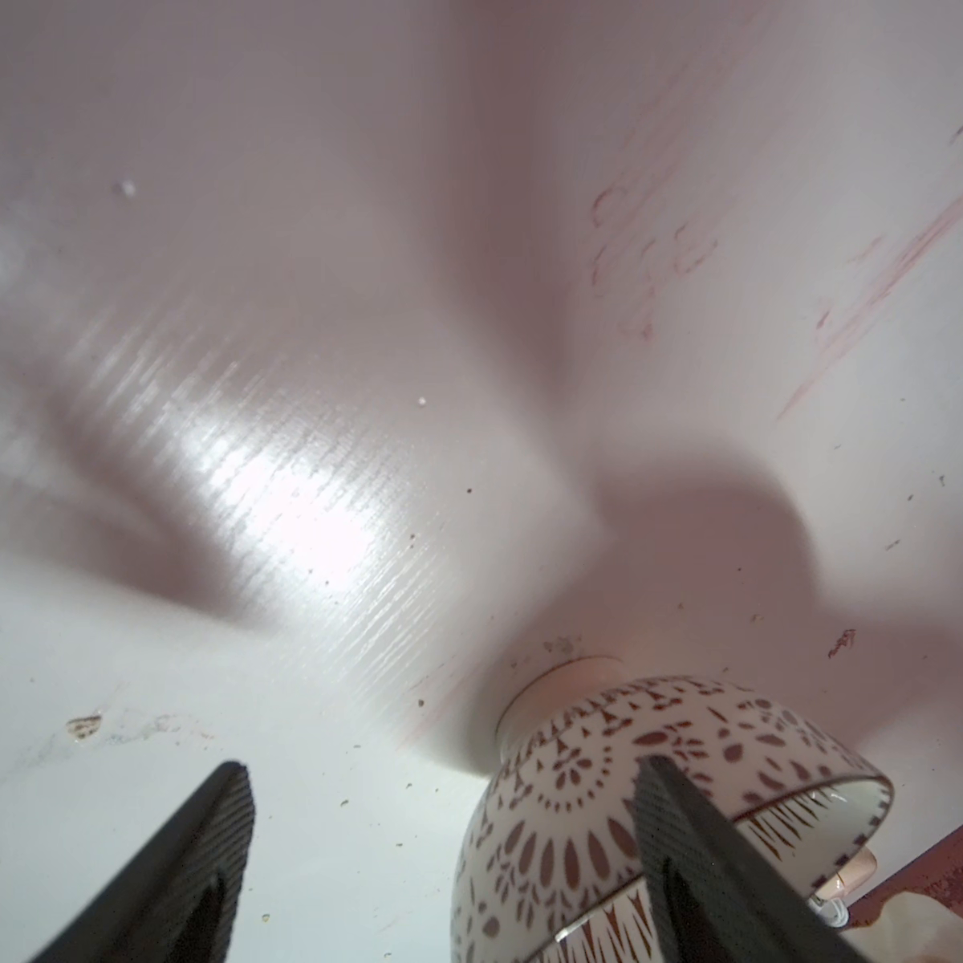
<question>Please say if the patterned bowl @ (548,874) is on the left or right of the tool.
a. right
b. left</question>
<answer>a.</answer>
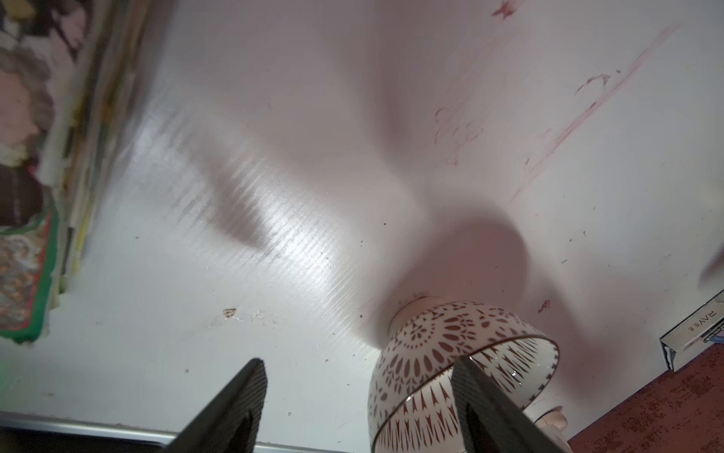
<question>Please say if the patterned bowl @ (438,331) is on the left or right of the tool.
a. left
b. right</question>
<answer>b.</answer>
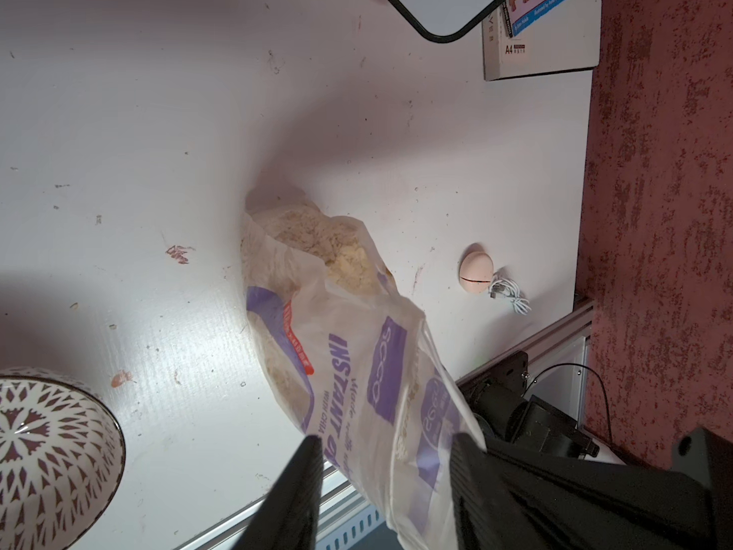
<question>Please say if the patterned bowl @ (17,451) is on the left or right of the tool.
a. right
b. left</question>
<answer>b.</answer>
